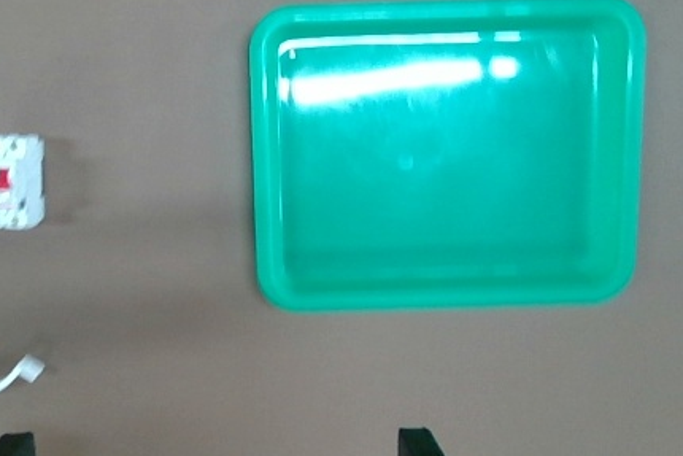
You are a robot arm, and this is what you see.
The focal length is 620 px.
width of the green tray at 447,143 in scene	13.0 in
camera range to the green tray at 447,143	21.6 in
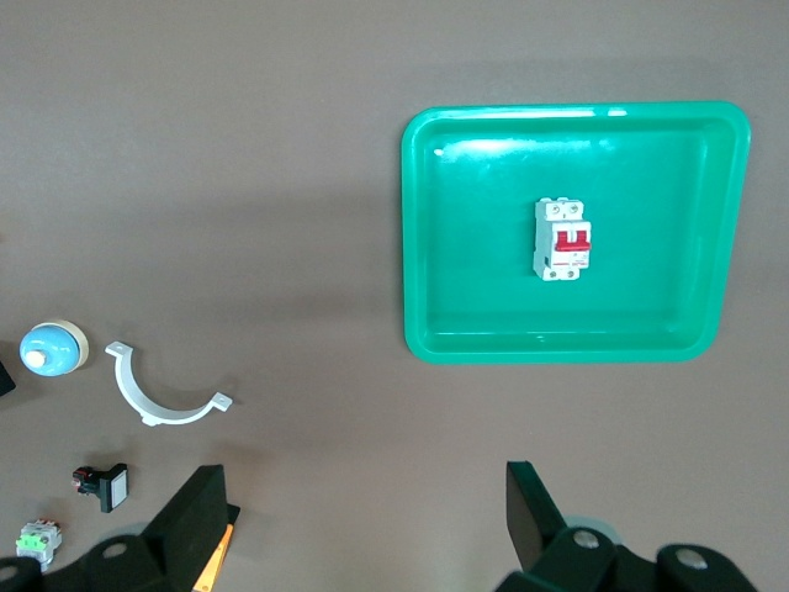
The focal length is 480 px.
camera range to the breaker at 562,237	17.3 in
